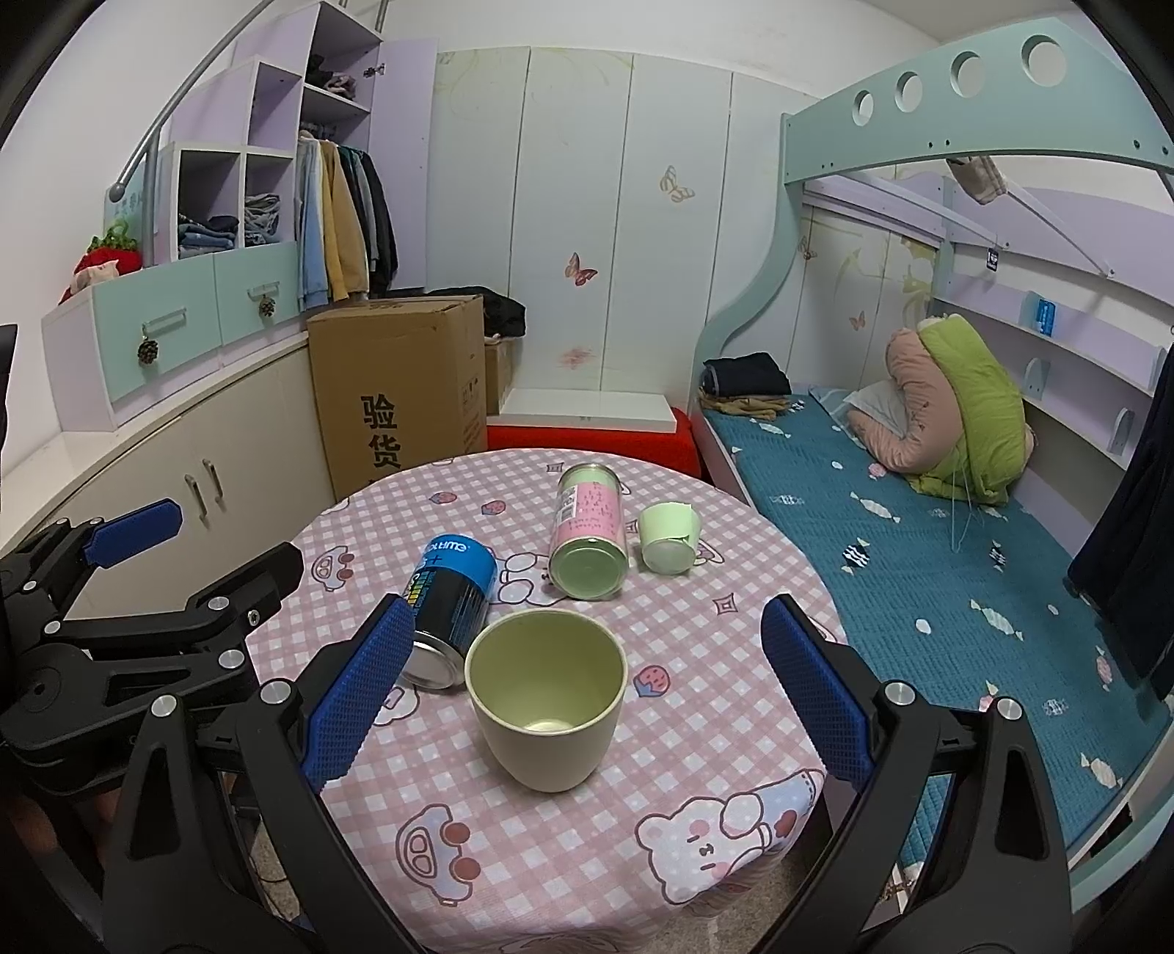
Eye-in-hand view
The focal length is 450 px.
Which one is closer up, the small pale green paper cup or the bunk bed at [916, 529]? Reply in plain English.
The nearer to the camera, of the small pale green paper cup and the bunk bed, is the small pale green paper cup.
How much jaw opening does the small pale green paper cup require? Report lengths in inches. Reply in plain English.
In reality, the small pale green paper cup is 2.2 in wide.
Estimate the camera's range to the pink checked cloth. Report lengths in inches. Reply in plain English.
Measured from the camera, the pink checked cloth is 13.3 in away.
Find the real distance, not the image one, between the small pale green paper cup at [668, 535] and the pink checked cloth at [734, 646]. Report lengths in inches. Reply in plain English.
The small pale green paper cup and the pink checked cloth are 4.5 in apart.
